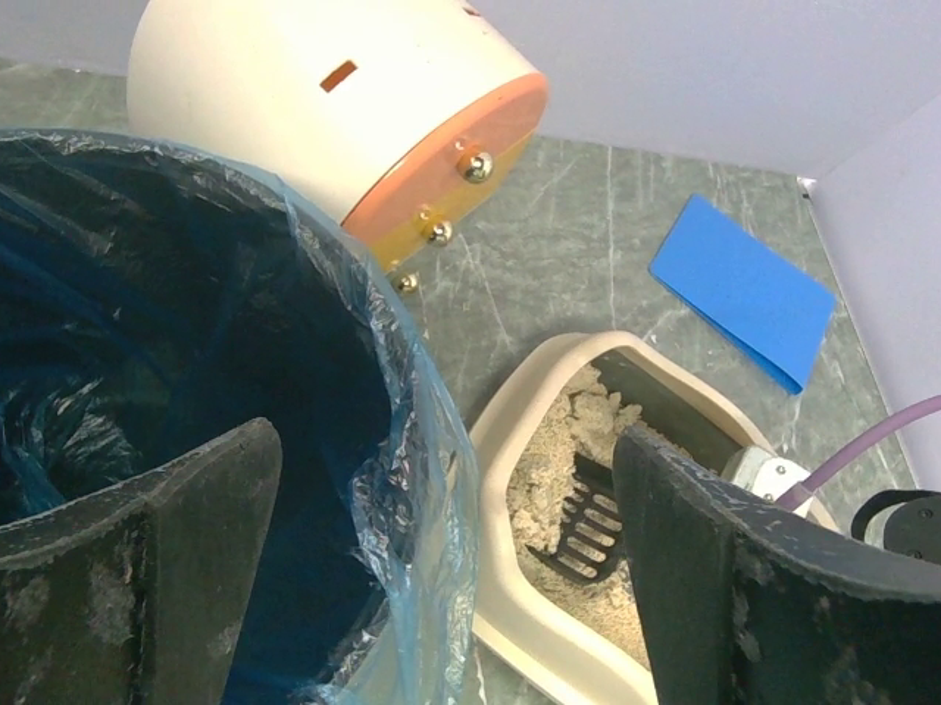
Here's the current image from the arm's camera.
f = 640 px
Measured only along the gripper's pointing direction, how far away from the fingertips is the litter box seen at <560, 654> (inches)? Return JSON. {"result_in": 1.4}
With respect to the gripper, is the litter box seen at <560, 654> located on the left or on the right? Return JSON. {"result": "right"}
